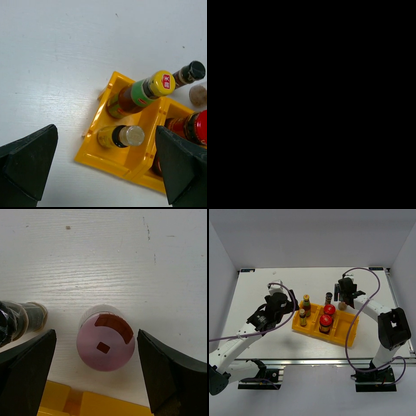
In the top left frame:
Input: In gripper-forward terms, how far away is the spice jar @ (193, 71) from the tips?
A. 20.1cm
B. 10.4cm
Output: A
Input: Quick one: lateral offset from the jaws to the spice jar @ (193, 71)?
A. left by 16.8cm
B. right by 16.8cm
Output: B
